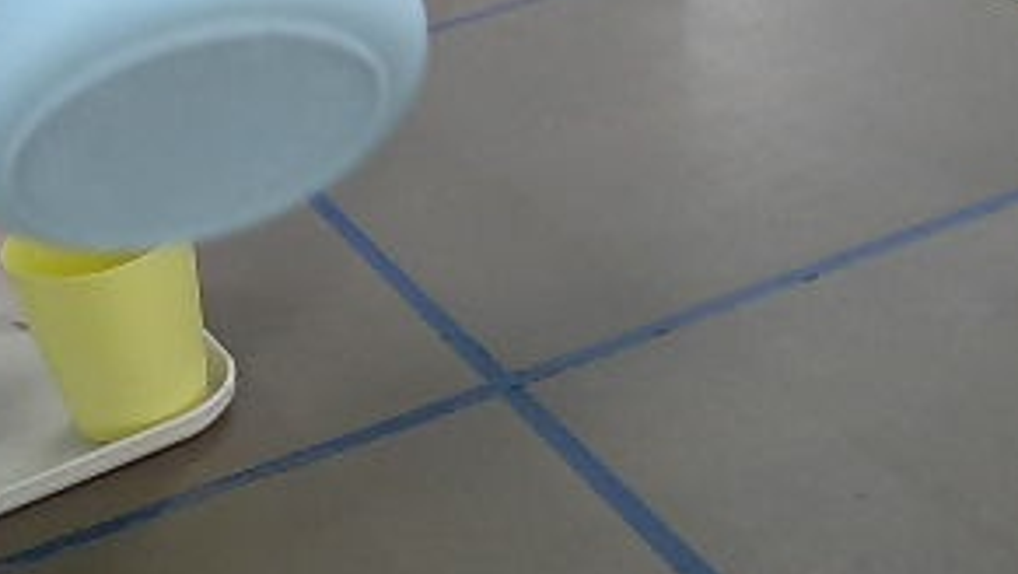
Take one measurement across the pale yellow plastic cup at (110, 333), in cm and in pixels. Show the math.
Real size ≈ 6.4 cm
Edge pixels: (37, 341), (201, 325)
Size in the image = √((201 − 37)² + (341 − 325)²) = 165 px
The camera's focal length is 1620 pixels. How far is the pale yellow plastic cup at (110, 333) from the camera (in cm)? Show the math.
Distance from the camera = focal length × real size / size in the image = 1620 × 6.4 / 165 = 62.8 cm
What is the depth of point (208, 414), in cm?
64.1
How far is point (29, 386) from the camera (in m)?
0.71
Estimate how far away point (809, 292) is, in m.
0.65
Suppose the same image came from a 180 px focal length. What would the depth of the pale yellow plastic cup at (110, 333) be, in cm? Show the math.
Distance from the camera = focal length × real size / size in the image = 180 × 6.4 / 165 = 7.0 cm
